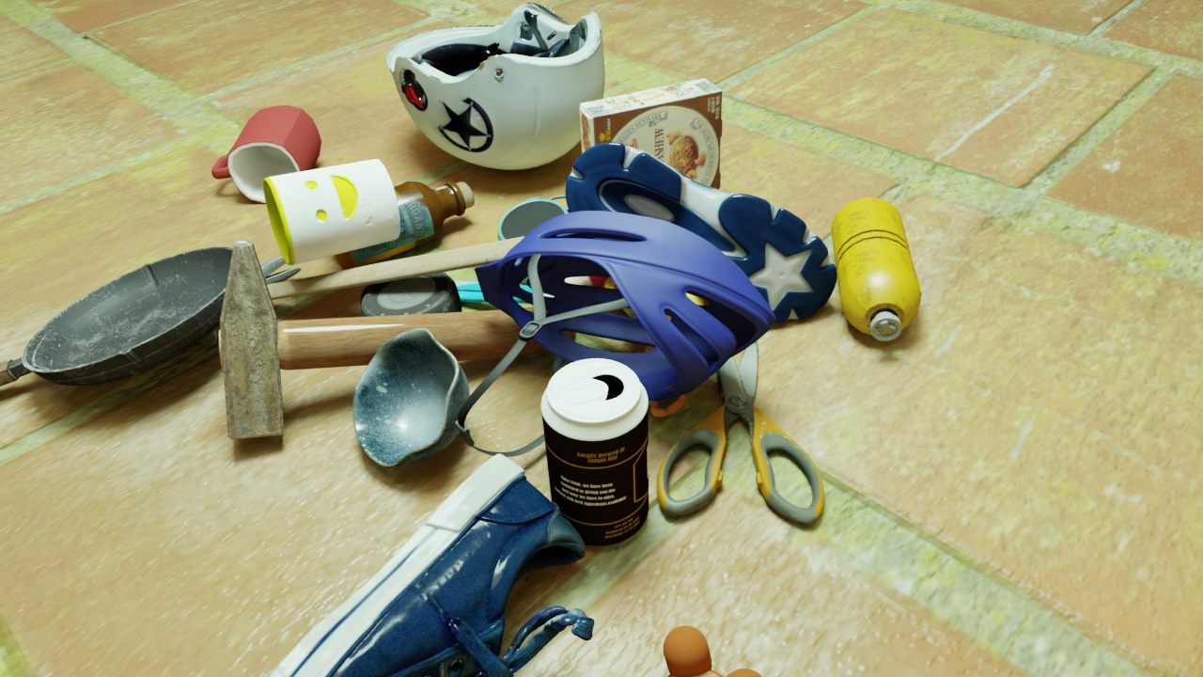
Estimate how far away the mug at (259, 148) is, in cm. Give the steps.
Opposite edges: (305, 111), (241, 193)
True size ≈ 12.4 cm
Size in the image = sqrt((305 - 241)^2 + (193 - 111)^2) = 104 px
Focal length ≈ 860 px
Distance = focal length * true size / size in the image = 860 * 12.4 / 104 = 102.5 cm
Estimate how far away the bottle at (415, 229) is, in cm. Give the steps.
Opposite edges: (344, 268), (449, 183)
True size ≈ 14.5 cm
Size in the image = sqrt((449 - 344)^2 + (268 - 183)^2) = 135 px
Distance = focal length * true size / size in the image = 860 * 14.5 / 135 = 92.4 cm
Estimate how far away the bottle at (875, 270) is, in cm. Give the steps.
Opposite edges: (864, 198), (886, 341)
True size ≈ 13.6 cm
Size in the image = sqrt((886 - 864)^2 + (341 - 198)^2) = 145 px
Distance = focal length * true size / size in the image = 860 * 13.6 / 145 = 80.7 cm
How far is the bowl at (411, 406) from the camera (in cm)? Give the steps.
Opposite edges: (410, 329), (410, 461)
True size ≈ 10.5 cm
Size in the image = 461 - 329 = 132 px
Distance = focal length * true size / size in the image = 860 * 10.5 / 132 = 68.4 cm
